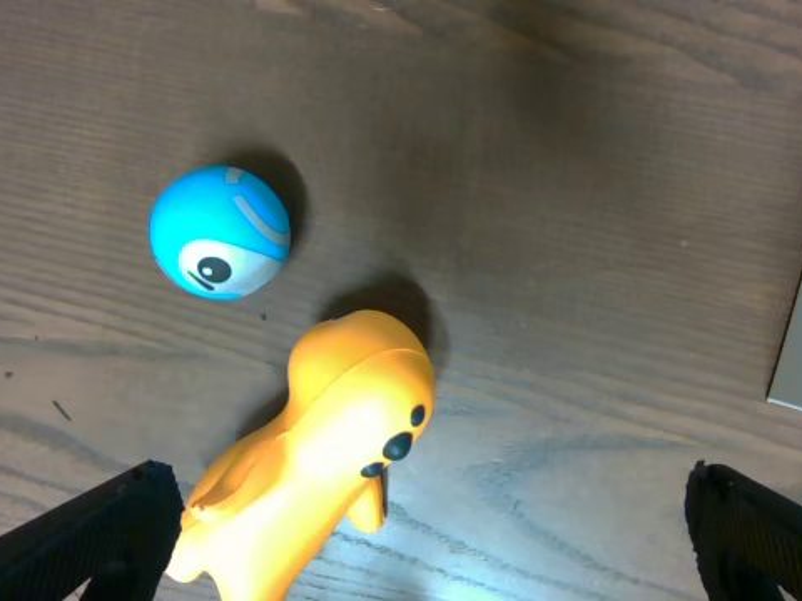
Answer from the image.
| side offset the blue ball toy at [219, 219] (cm) | 8.3 left |
| side offset the yellow duck-like toy at [294, 478] (cm) | 5.1 left |
| distance from camera to the blue ball toy at [219, 219] (cm) | 21.8 |
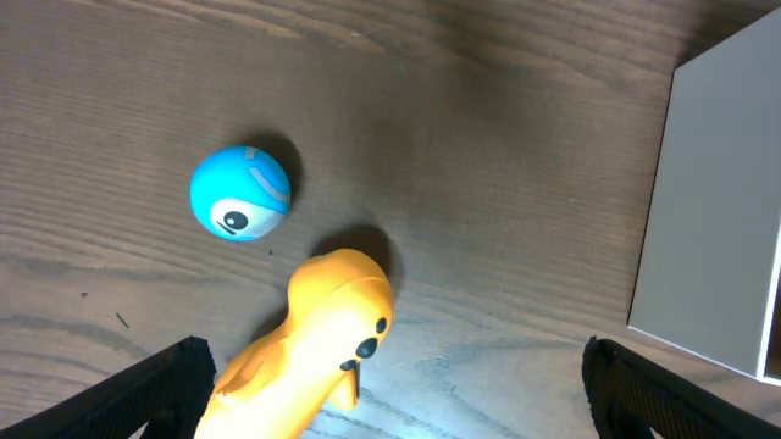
| side offset the blue ball toy at [239, 183] (cm) | 8.6 left |
| side offset the yellow duck-like toy at [291, 371] (cm) | 5.4 left |
| distance from camera to the blue ball toy at [239, 183] (cm) | 22.3 |
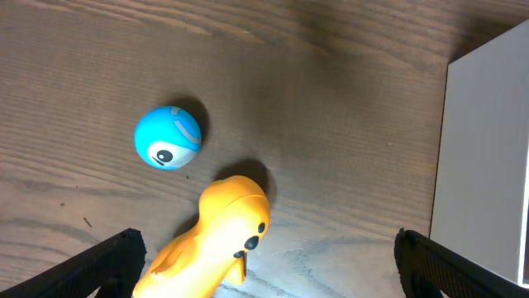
| side offset the blue ball toy at [168, 136] (cm) | 8.3 left |
| side offset the yellow duck-like toy at [201, 259] (cm) | 5.1 left |
| distance from camera to the yellow duck-like toy at [201, 259] (cm) | 21.2 |
